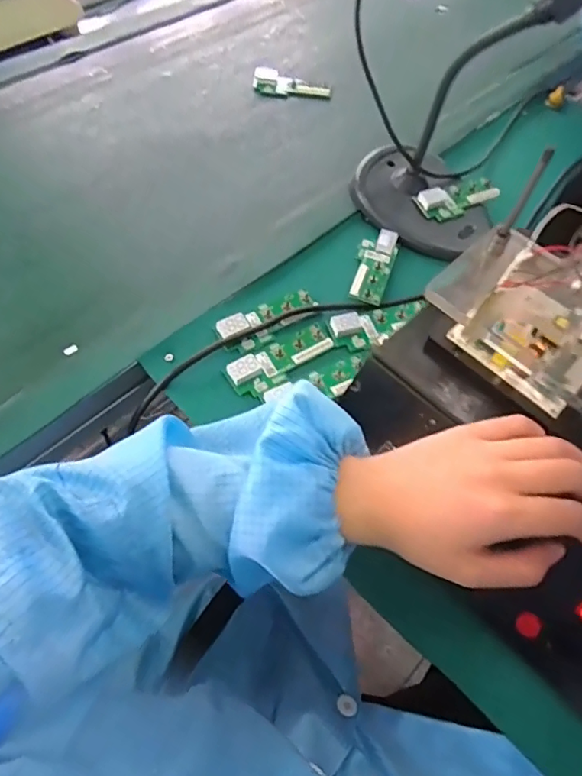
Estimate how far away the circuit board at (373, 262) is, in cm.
52.1
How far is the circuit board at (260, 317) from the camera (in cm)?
47.5
